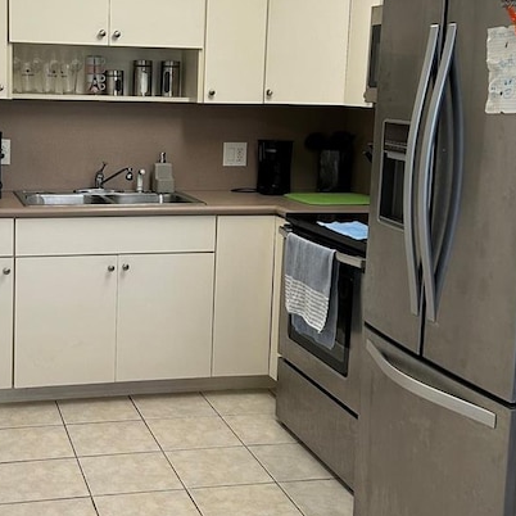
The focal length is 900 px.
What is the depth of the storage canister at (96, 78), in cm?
442.2
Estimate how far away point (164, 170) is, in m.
4.58
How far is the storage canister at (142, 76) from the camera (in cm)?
446.1
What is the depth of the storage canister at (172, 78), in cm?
450.0
